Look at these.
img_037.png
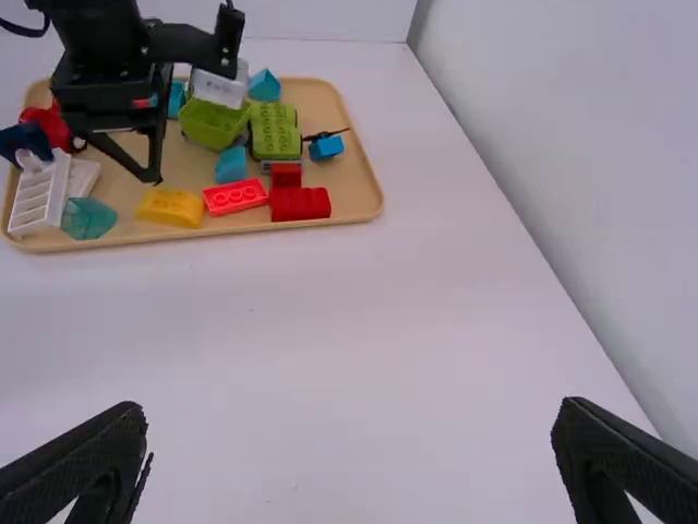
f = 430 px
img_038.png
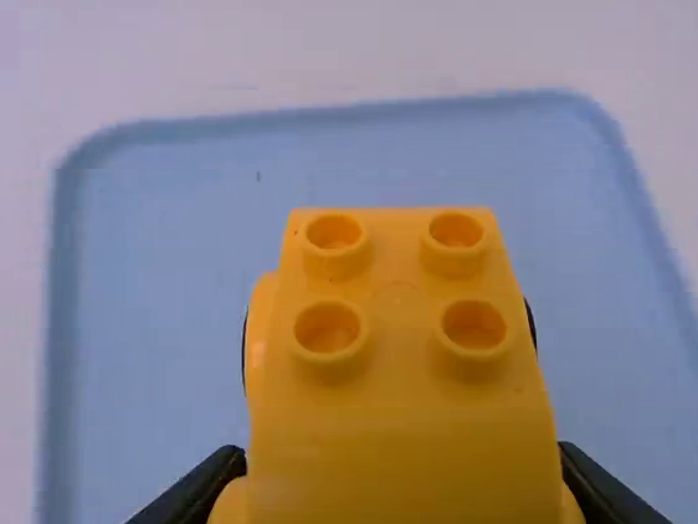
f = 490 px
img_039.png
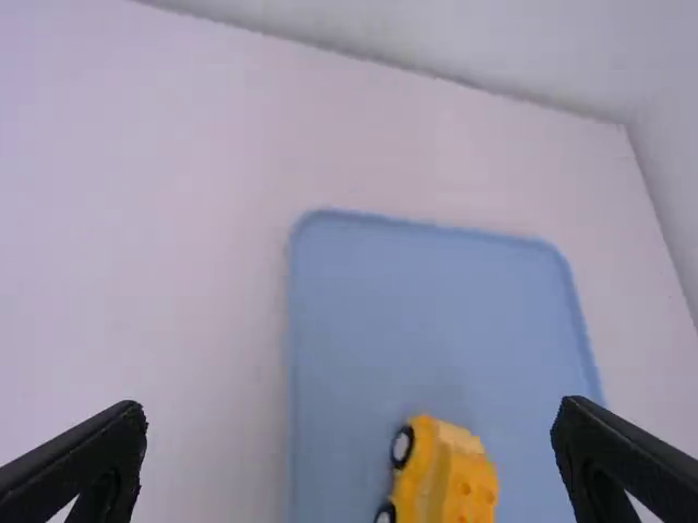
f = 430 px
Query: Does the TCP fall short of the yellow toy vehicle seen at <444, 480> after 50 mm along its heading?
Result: Yes
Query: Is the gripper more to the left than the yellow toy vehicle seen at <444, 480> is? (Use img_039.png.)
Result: Yes
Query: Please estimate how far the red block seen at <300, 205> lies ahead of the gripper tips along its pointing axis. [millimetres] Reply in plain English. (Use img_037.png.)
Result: 366 mm.
